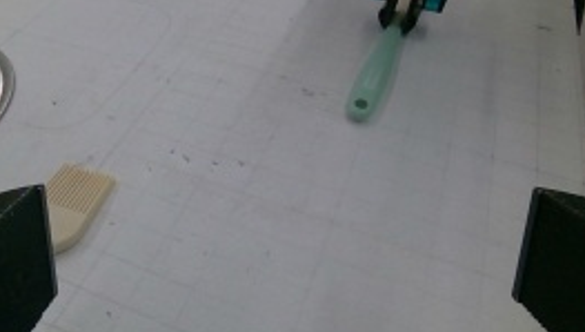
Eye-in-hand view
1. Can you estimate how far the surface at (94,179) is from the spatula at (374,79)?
roughly 18.0 centimetres
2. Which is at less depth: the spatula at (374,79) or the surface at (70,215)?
The nearer one is the surface at (70,215).
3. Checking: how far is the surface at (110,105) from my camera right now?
I'd estimate 28.3 centimetres.
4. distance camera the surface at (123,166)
25.2 centimetres or so.
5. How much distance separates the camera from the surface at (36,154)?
Somewhere near 25.1 centimetres.
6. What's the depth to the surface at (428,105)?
I'd estimate 31.0 centimetres.
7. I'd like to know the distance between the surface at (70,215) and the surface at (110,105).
About 8.5 centimetres, straight-line.
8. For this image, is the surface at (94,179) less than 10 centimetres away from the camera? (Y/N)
N
